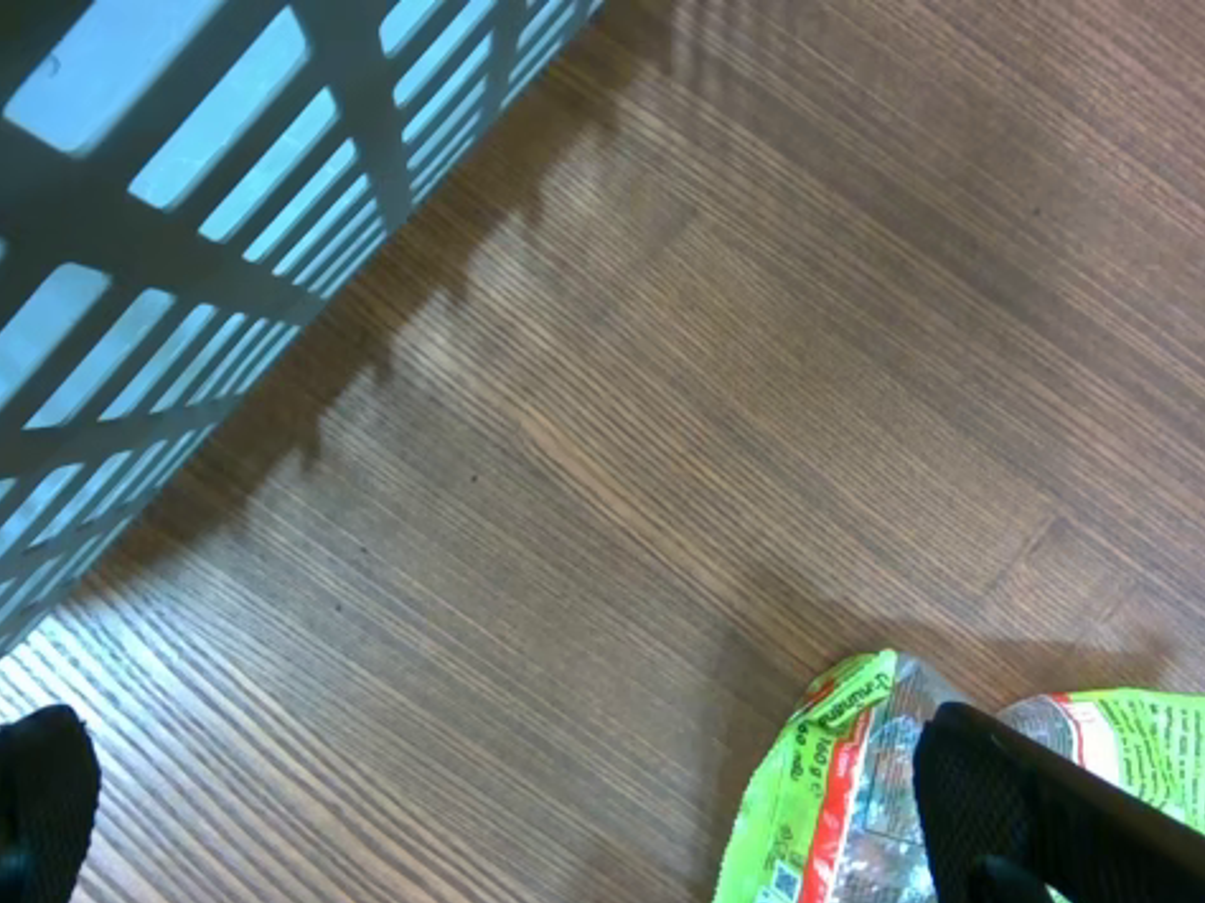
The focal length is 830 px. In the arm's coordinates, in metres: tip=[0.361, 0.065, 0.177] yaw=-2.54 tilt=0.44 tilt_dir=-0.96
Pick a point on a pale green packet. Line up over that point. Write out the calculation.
Pale green packet: at (1201, 754)
Where the gripper would land: (509, 549)
Gap right in the image ≈ 0.226 m
Gap up in the image ≈ -0.063 m
Image right, in the arm's axes = (cos(yaw), sin(yaw)) = (cos(-2.54), sin(-2.54)) = (-0.824, -0.566)
Image up, in the arm's axes = (-sin(yaw), cos(yaw)) = (0.566, -0.824)
Move = gap right · image right + gap up · image up = 0.226 · (-0.824, -0.566) + (-0.063) · (0.566, -0.824) = (-0.222, -0.076) m
Target = tip + move = (0.361, 0.065) + (-0.222, -0.076) = (0.139, -0.011) m
Length of the move = √((-0.222)² + (-0.076)²) = 0.235 m
Lined up to begin with (within 0.02 m)? 0.235 ≥ 0.02, so no
